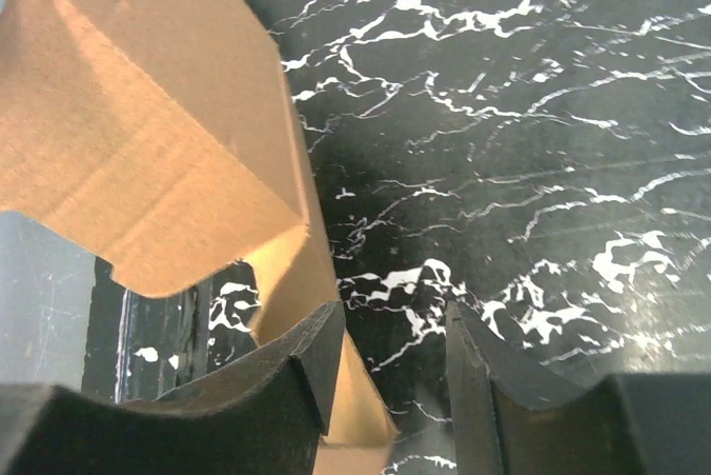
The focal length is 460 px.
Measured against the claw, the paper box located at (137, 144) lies left.
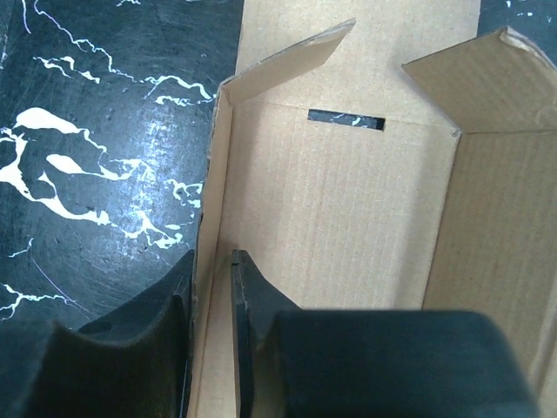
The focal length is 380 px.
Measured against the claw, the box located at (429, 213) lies right.
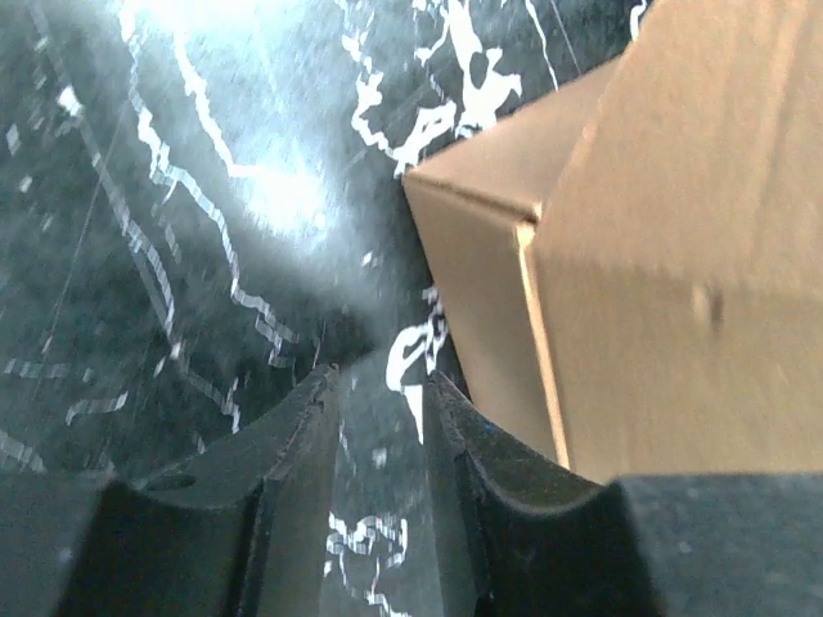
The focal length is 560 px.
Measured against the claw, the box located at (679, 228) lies right.
